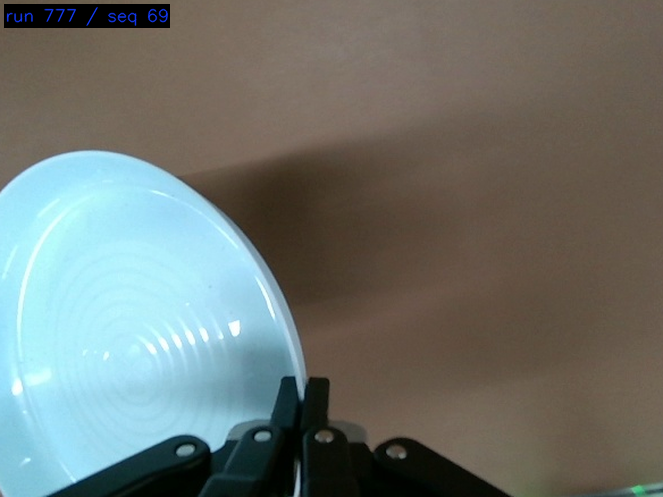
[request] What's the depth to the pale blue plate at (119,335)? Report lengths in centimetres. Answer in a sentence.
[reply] The pale blue plate at (119,335) appears at a camera distance of 18.7 cm.
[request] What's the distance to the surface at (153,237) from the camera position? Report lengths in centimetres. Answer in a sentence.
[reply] Seen from the camera, the surface at (153,237) lies at a depth of 17.5 cm.
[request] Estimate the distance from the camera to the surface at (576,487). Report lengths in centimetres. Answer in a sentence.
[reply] From the viewpoint of this photo, the surface at (576,487) is 57.8 cm away.
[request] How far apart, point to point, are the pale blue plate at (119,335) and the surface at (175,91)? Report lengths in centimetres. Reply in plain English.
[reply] Straight-line distance, the pale blue plate at (119,335) to the surface at (175,91): 34.9 cm.
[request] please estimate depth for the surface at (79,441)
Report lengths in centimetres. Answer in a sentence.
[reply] The photo places the surface at (79,441) at a depth of 19.9 cm.
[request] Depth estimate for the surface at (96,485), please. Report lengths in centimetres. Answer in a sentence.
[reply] In this image, the depth of the surface at (96,485) is roughly 9.9 cm.
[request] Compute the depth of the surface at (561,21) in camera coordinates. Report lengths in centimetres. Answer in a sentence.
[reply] The z-distance from the camera to the surface at (561,21) is 40.5 cm.
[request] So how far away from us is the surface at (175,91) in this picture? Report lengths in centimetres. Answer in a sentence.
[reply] From the lens, the surface at (175,91) is about 46.1 cm away.
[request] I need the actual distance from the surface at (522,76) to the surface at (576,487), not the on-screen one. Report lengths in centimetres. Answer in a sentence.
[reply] Measured in 3D, the distance from the surface at (522,76) to the surface at (576,487) is 53.0 cm.
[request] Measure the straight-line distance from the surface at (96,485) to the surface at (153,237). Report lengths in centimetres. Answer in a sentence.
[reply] The segment joining the surface at (96,485) and the surface at (153,237) has a length of 9.8 cm.
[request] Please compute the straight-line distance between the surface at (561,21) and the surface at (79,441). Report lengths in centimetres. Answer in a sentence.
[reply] The direct distance between the surface at (561,21) and the surface at (79,441) works out to 49.1 cm.
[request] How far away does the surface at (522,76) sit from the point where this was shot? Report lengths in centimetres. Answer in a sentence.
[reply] The camera sees the surface at (522,76) at a depth of 42.3 cm.
